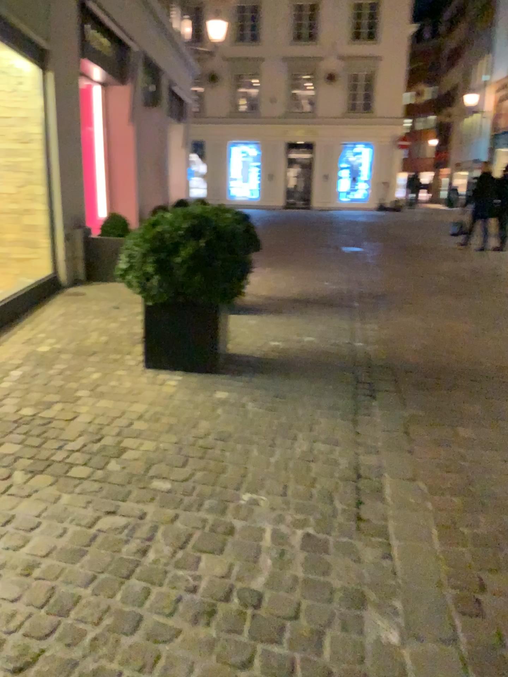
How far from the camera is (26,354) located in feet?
12.5

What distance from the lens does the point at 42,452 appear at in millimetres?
2504

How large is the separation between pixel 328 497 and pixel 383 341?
233cm

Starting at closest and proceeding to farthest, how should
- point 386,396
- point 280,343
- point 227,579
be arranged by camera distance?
1. point 227,579
2. point 386,396
3. point 280,343

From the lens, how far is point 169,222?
346 centimetres

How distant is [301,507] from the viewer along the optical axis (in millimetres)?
2215

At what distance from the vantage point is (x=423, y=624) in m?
1.67

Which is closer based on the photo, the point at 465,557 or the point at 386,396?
the point at 465,557

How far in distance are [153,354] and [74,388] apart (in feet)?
1.91

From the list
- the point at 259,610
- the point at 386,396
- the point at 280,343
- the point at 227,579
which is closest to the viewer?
the point at 259,610

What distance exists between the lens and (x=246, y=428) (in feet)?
9.48

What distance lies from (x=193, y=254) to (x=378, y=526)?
1857 millimetres

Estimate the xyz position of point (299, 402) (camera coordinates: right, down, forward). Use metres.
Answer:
(0.27, 0.41, 3.27)

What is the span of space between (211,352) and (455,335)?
2.15m

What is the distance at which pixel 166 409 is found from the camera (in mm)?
3033

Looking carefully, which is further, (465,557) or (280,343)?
(280,343)

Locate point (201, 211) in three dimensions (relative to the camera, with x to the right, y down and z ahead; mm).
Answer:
(-330, -759, 3590)

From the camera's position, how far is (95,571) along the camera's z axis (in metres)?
1.77

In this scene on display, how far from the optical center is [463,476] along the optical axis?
2.50 m

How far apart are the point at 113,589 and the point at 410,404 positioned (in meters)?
2.07

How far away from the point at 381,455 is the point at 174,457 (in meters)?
0.97

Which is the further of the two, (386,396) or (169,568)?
(386,396)

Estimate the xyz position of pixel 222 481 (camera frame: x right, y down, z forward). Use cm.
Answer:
(-13, 63, 237)
